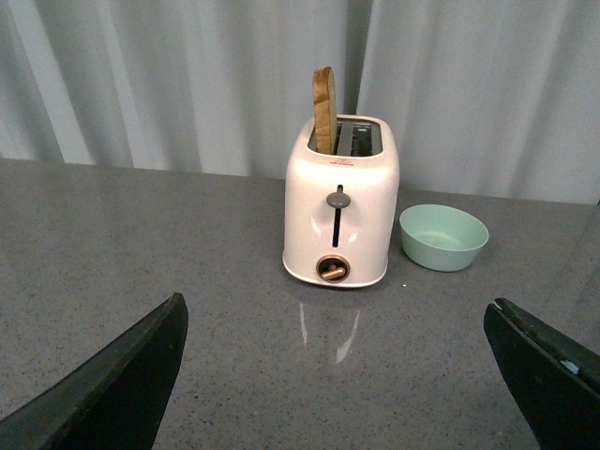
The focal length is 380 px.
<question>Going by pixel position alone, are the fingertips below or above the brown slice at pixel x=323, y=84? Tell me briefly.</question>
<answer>The fingertips appear below the brown slice at pixel x=323, y=84 in the camera image.</answer>
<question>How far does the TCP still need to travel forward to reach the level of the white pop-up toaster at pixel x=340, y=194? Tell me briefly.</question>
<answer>Still 259 mm.</answer>
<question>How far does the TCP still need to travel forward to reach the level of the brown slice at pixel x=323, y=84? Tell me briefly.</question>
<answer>Still 362 mm.</answer>
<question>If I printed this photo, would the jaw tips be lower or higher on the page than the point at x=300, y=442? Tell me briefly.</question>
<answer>In the photo, the jaw tips appear higher than the point at x=300, y=442.</answer>
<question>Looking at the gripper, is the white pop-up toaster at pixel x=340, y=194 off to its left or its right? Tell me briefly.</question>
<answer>It's right for the white pop-up toaster at pixel x=340, y=194.</answer>
